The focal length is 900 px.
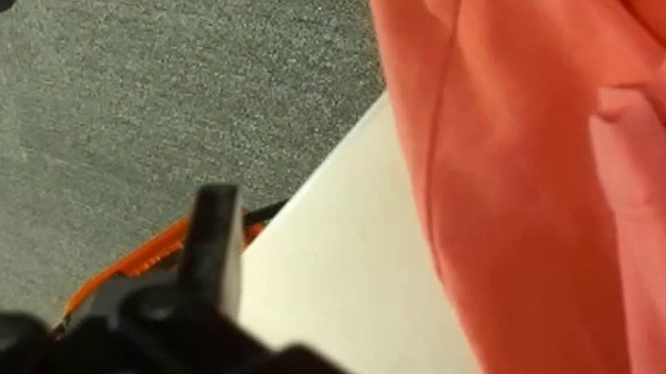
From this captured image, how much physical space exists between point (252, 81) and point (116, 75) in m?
0.380

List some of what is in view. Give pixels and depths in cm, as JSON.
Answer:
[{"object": "carpet", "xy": [203, 10], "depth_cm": 149.5}]

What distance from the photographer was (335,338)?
0.361m

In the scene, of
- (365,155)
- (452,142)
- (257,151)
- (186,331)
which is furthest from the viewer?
(257,151)

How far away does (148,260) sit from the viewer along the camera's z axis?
48.3cm

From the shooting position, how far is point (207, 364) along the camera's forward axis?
0.340ft

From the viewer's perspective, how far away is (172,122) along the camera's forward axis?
170.0 centimetres

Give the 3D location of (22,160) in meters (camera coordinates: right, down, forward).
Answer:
(-0.746, -0.065, 2.154)

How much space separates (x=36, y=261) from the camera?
2.346 metres

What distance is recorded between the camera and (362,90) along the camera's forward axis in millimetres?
1368

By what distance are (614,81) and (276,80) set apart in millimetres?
1275

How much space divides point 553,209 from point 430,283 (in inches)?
3.01

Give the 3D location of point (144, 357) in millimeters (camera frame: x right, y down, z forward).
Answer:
(-22, 20, 109)

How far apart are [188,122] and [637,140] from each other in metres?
1.534

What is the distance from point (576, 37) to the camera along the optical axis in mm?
215

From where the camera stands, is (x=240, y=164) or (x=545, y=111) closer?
(x=545, y=111)

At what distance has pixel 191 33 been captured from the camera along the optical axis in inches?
60.65

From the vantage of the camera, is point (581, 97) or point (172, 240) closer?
point (581, 97)
